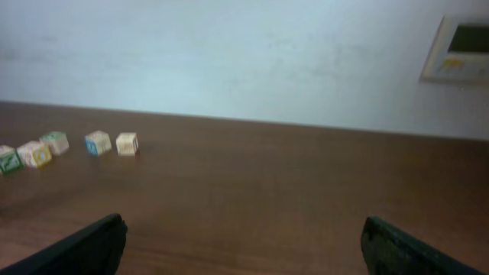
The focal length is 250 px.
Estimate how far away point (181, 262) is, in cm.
27.8
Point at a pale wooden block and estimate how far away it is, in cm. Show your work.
Position in the image: (126, 141)
Edges: (127, 133), (127, 155)
Size in the image = 155 - 133 = 22 px
Real size ≈ 4.2 cm
Distance from the camera = focal length × real size / size in the image = 250 × 4.2 / 22 = 47.7 cm
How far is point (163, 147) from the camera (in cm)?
49.8
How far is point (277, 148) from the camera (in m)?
0.512
